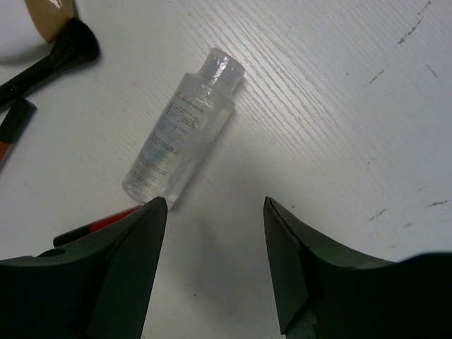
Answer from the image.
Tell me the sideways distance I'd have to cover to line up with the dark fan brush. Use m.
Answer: left 0.108
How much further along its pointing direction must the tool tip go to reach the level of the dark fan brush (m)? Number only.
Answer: 0.122
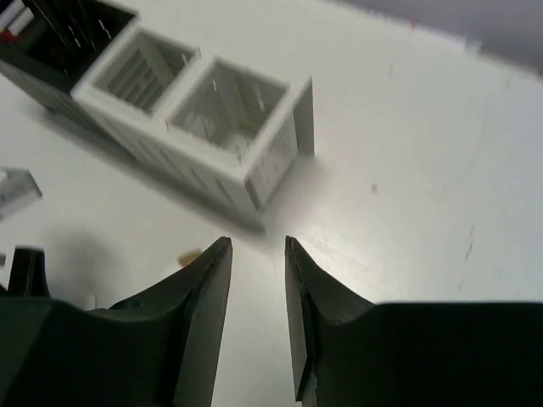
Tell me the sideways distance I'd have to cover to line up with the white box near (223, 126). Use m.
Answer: left 0.046
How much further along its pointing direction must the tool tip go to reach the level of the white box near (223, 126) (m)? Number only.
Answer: 0.208
